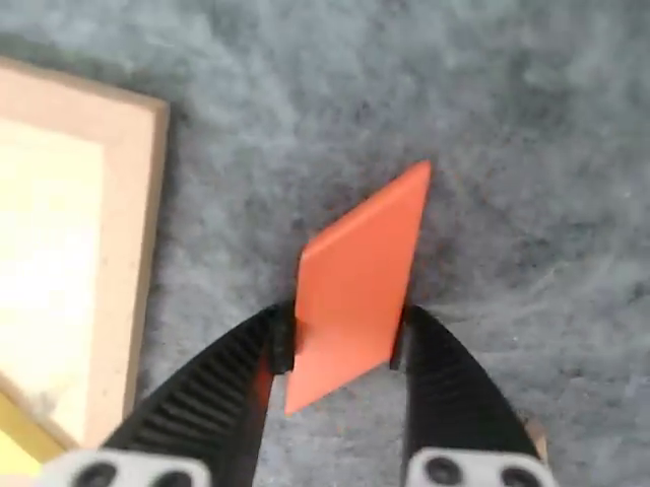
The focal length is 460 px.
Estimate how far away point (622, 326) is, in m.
0.126
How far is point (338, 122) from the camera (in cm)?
10.7
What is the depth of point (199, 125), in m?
0.109
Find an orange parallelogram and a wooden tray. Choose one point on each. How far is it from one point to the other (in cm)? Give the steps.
Orange parallelogram: at (354, 293), depth: about 11.5 cm
Wooden tray: at (128, 274), depth: about 11.6 cm
Difference in the image plane: about 5.7 cm
Depth difference = 11.6 - 11.5 = 0.1 cm
Total distance = sqrt(difference in the image plane^2 + depth difference^2) = sqrt(5.7^2 + 0.1^2) = 5.7 cm
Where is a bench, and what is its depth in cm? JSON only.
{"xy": [508, 122], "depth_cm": 10.4}
